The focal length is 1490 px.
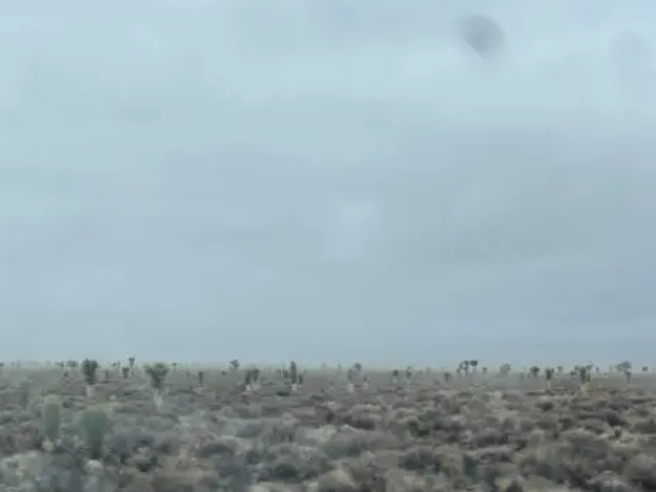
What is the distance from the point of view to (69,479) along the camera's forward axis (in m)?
30.9

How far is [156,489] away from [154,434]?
12.3 metres

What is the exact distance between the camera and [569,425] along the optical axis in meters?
47.5

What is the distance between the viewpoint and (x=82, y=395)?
68.5 m

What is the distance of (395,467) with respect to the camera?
34.8m

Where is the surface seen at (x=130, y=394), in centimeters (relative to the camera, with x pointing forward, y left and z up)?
(7099, 951, -714)

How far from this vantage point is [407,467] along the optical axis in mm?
35153

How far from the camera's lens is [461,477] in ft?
109

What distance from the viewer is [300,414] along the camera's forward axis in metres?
54.3

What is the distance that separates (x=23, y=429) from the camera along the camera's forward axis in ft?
147

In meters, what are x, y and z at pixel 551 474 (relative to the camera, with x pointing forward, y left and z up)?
(32.66, -4.89, -5.01)

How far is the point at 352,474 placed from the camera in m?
31.3

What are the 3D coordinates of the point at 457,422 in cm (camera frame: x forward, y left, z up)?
(4766, -413, -567)
